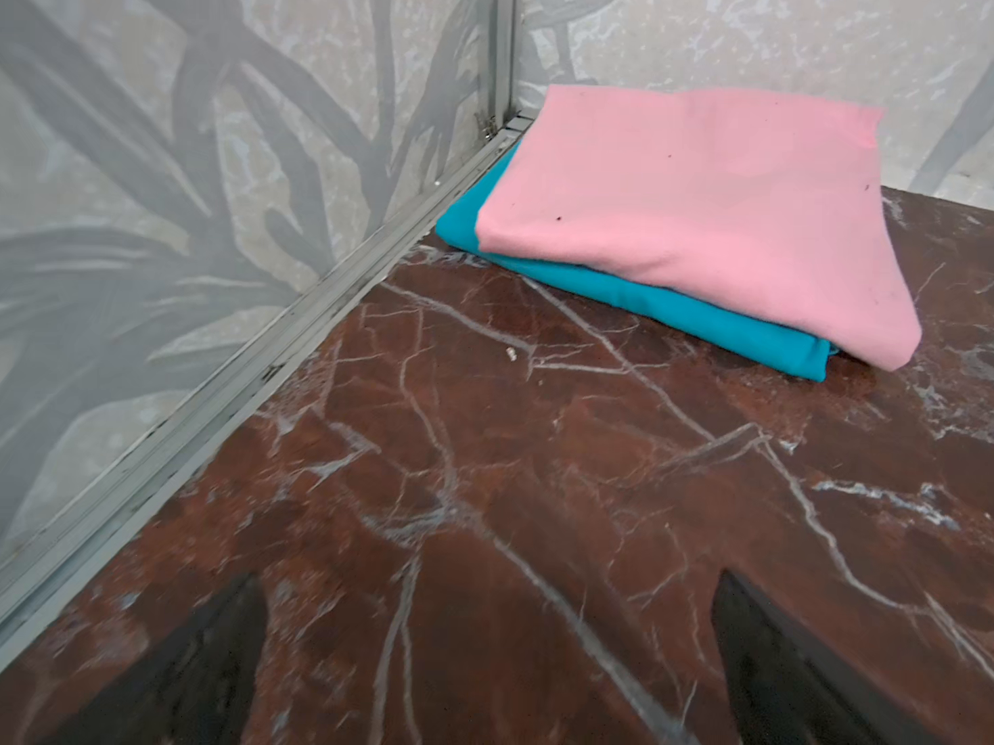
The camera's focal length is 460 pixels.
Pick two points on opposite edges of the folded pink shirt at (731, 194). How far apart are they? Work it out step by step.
Real size ≈ 22.9 cm
Opposite edges: (527, 134), (890, 242)
Apparent size = √((890 − 527)² + (242 − 134)²) = 379 px
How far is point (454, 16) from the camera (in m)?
0.407
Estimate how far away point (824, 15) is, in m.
0.353
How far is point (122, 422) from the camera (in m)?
0.257
